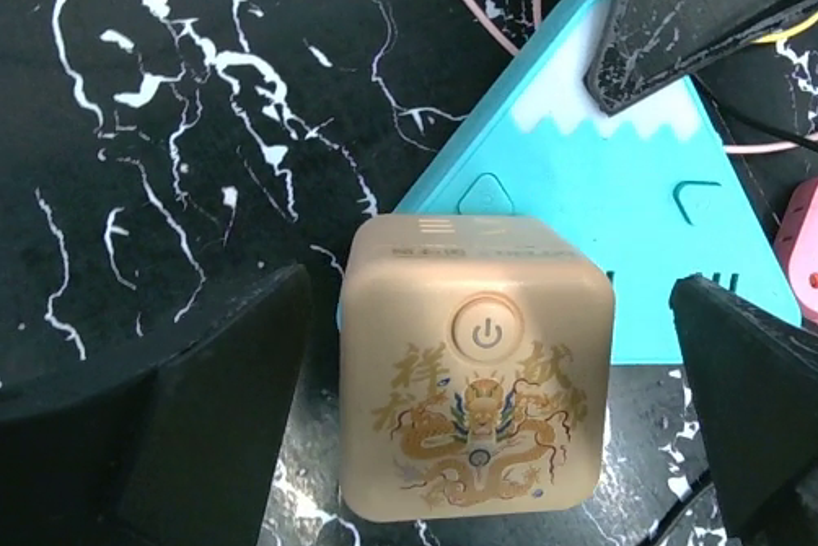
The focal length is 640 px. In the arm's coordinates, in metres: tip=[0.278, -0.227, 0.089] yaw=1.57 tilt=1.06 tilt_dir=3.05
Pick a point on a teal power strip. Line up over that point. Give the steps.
Teal power strip: at (637, 186)
Spot straight below the gripper: (496, 287)
Offset right in the image ≈ 0.047 m
Offset up in the image ≈ 0.033 m
Image right, in the arm's axes = (cos(yaw), sin(yaw)) = (cos(1.57), sin(1.57)) = (0.001, 1.000)
Image up, in the arm's axes = (-sin(yaw), cos(yaw)) = (-1.000, 0.001)
Move = offset right · image right + offset up · image up = 0.047 · (0.001, 1.000) + 0.033 · (-1.000, 0.001) = (-0.033, 0.047) m
New position = tip + move = (0.278, -0.227) + (-0.033, 0.047) = (0.245, -0.180) m
Distance to move = √((-0.033)² + 0.047²) = 0.057 m
Lined up before moving (within 0.02 m)? 0.057 ≥ 0.02, so no
